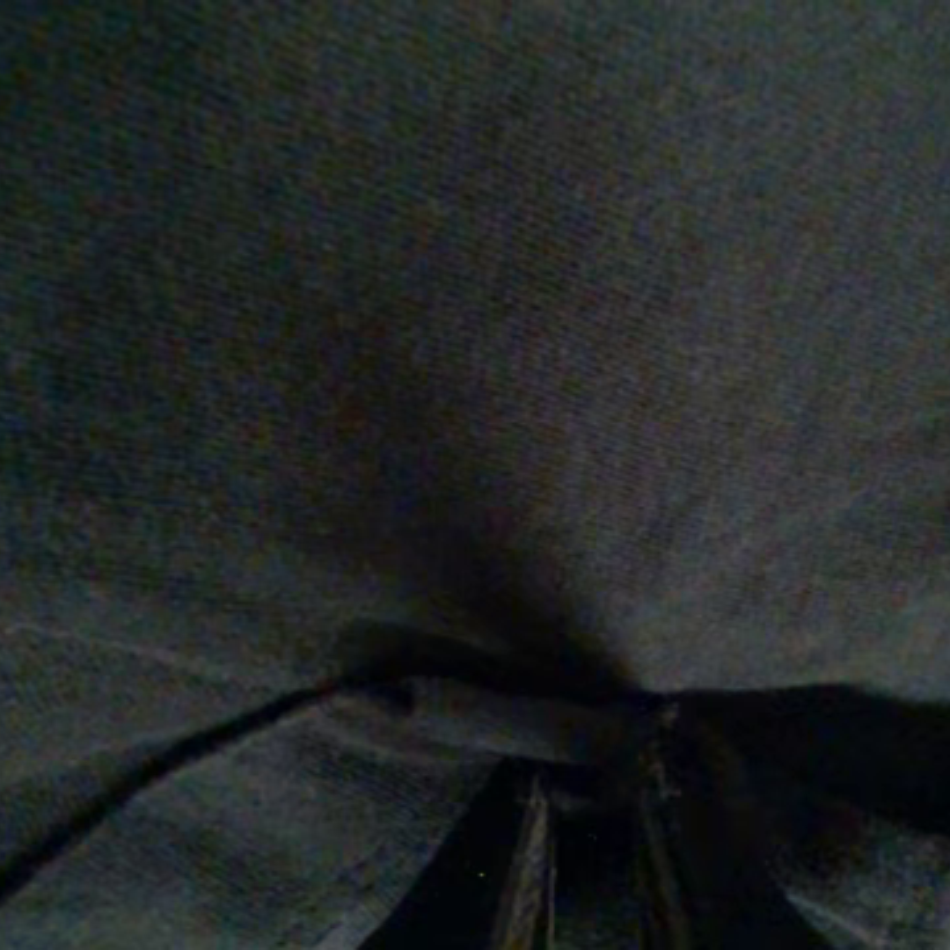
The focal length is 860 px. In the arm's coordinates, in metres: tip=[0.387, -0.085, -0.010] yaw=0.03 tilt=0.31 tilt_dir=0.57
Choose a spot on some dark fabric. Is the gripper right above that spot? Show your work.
Dark fabric: at (605, 354)
Spot straight below the gripper: (591, 780)
Gap right in the image ≈ 0.000 m
Gap up in the image ≈ 0.048 m
Image right, in the arm's axes = (cos(yaw), sin(yaw)) = (cos(0.03), sin(0.03)) = (1.000, 0.030)
Image up, in the arm's axes = (-sin(yaw), cos(yaw)) = (-0.030, 1.000)
Move = gap right × image right + gap up × image up = 0.000 × (1.000, 0.030) + 0.048 × (-0.030, 1.000) = (-0.001, 0.048) m
Goal = tip + move = (0.387, -0.085) + (-0.001, 0.048) = (0.386, -0.037) m
Length of the move = √((-0.001)² + 0.048²) = 0.048 m
Lined up (within 0.02 m)? 0.048 ≥ 0.02, so no
